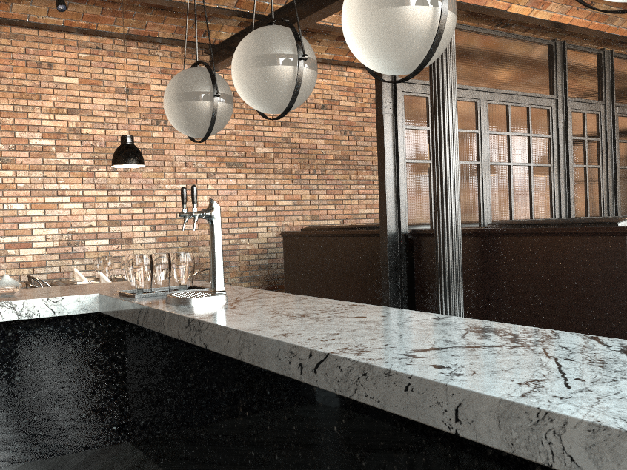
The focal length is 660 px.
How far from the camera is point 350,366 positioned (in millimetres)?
1638

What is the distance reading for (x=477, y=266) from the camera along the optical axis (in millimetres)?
5118

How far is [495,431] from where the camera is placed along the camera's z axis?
1.26m

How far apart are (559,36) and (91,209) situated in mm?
6607

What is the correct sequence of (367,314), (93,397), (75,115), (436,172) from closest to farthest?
(367,314) → (93,397) → (436,172) → (75,115)

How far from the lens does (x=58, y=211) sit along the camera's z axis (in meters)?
7.37

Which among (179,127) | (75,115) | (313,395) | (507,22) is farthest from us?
(507,22)

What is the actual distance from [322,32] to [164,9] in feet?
6.92

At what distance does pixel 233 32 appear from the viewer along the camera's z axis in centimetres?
799

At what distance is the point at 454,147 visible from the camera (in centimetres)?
496

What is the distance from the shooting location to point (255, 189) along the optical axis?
28.9 ft

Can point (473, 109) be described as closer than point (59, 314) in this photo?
No

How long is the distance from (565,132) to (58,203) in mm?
5646

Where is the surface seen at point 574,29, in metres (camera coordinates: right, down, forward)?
(3.16, -2.49, 8.03)

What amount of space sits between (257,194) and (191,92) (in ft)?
19.0

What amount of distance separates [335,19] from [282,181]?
243 centimetres

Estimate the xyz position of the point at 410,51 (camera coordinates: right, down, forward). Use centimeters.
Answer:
(27, -52, 186)

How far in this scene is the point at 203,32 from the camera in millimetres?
7837

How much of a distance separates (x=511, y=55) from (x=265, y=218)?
3.80 metres

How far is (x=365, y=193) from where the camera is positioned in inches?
387

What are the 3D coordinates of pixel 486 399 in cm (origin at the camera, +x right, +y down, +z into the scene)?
(33, 32, 128)

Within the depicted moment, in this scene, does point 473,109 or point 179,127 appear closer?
point 179,127

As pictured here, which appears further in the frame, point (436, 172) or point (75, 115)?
point (75, 115)
